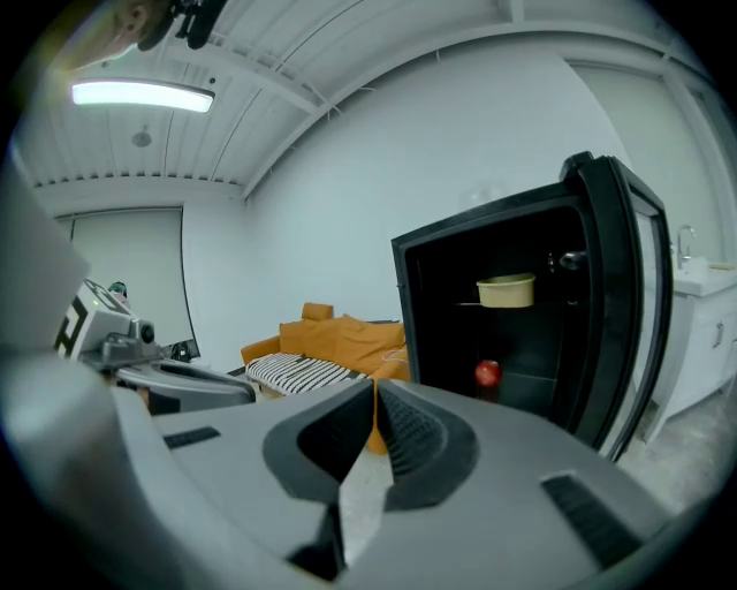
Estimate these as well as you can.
Please tell me the depth of the spot at pixel <276, 258> as seen from the camera. In metres, please. Number only.

2.02

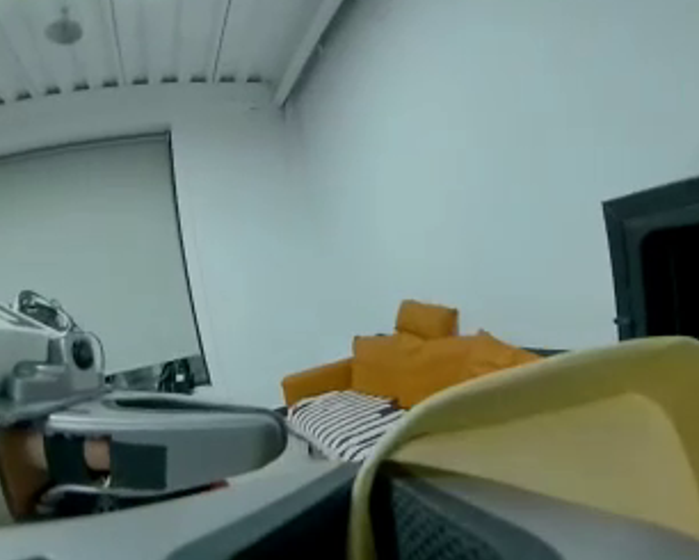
Please tell me the depth of the spot at pixel <442, 163> as seen from the camera. In metres, please. Number only.

1.45

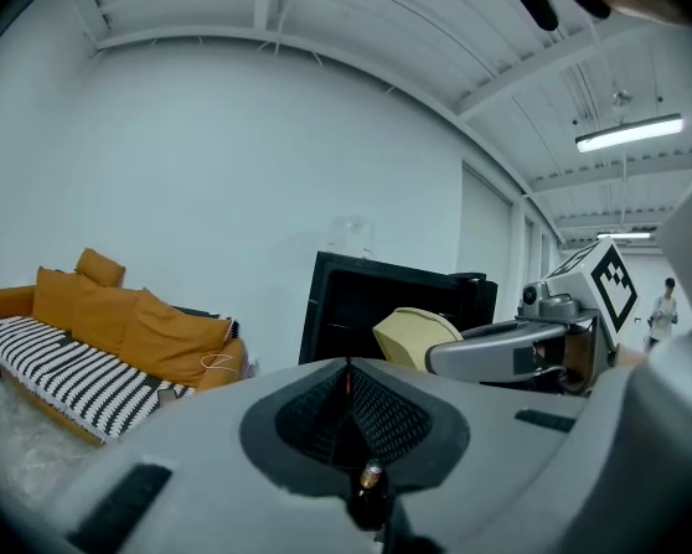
Please tell me the depth of the spot at pixel <270, 340> as seen from the camera. In metres, please. Number only.

1.07

